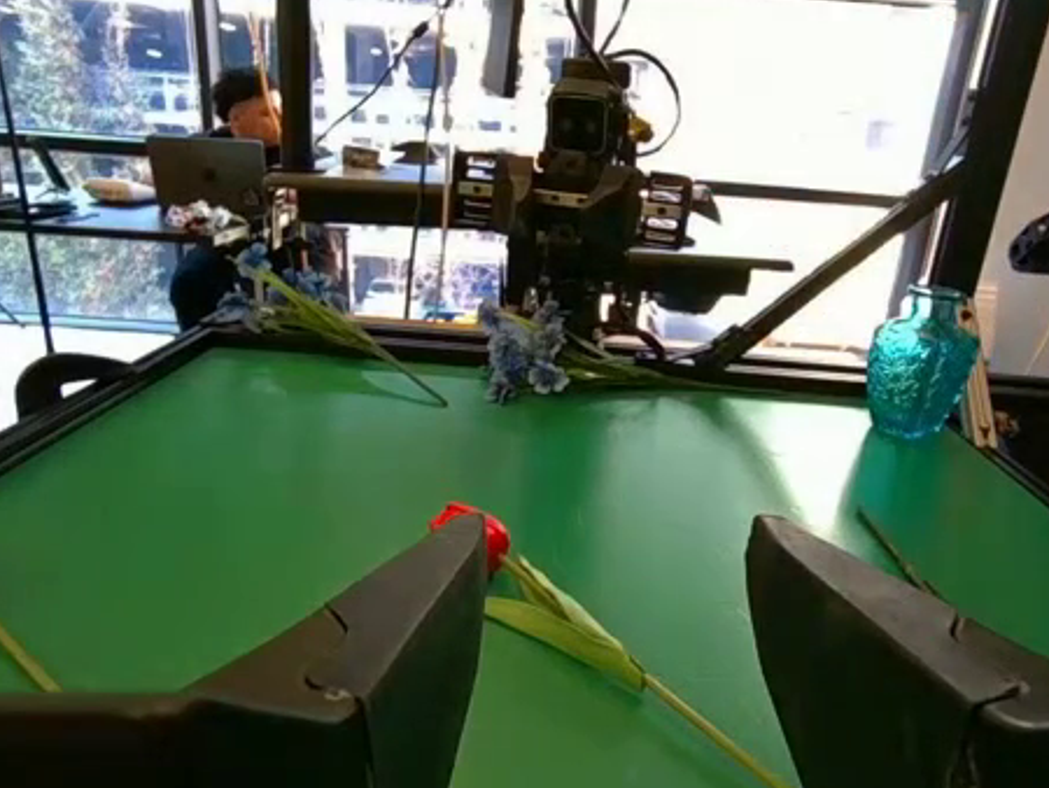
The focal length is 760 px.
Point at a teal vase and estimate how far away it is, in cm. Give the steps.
Position in the image: (924, 355)
Edge pixels: (899, 437), (942, 289)
Size in pixels = √((942 − 899)² + (437 − 289)²) = 154 px
Actual size ≈ 13.6 cm
Depth = focal length × actual size / size in pixels = 760 × 13.6 / 154 = 67.1 cm
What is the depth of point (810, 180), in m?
3.493
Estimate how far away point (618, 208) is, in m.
0.568
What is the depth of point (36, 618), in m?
0.358
